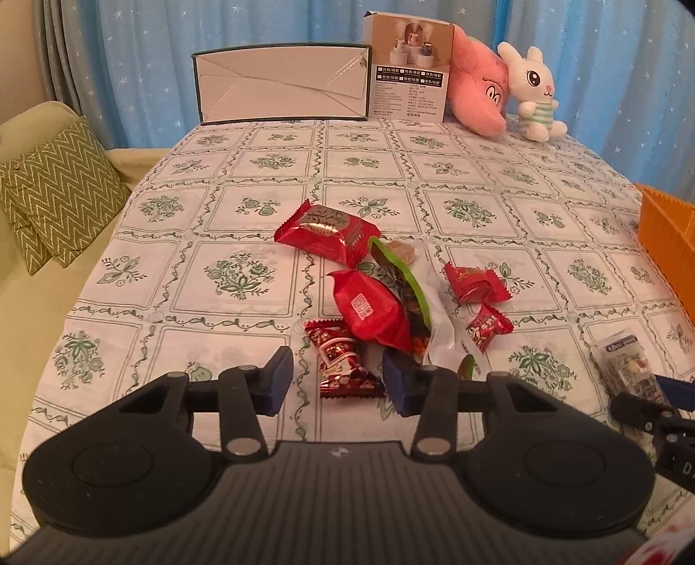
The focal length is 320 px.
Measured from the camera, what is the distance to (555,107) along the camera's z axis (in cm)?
45.3

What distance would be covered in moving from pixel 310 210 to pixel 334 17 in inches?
28.18

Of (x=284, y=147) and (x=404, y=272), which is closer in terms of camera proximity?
(x=404, y=272)

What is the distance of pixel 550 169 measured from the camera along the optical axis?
0.39 m

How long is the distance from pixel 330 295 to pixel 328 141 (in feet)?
0.86

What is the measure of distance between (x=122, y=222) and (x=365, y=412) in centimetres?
27.5

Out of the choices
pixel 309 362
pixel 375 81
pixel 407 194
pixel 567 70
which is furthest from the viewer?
pixel 567 70

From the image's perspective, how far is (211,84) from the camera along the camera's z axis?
411 mm

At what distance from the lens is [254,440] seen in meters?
0.06

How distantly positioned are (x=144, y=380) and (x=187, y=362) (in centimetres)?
3.0

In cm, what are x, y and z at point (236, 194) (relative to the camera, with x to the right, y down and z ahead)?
(-9.9, -7.8, 29.8)

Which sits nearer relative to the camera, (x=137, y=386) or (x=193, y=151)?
(x=137, y=386)

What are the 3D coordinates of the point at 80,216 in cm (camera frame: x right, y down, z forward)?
(-76.7, -17.4, 72.6)

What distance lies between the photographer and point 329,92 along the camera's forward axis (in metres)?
0.44

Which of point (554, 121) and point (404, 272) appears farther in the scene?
point (554, 121)

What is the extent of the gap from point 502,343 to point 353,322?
10.3 cm

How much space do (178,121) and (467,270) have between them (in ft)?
3.45

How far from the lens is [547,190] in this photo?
0.34 m

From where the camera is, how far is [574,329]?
192mm

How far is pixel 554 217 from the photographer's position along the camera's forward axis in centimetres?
29.8

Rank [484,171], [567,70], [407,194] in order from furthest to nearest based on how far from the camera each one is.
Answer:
1. [567,70]
2. [484,171]
3. [407,194]

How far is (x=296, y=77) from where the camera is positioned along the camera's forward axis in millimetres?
418

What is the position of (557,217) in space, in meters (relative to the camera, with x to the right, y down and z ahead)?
(0.243, -0.064, 0.298)
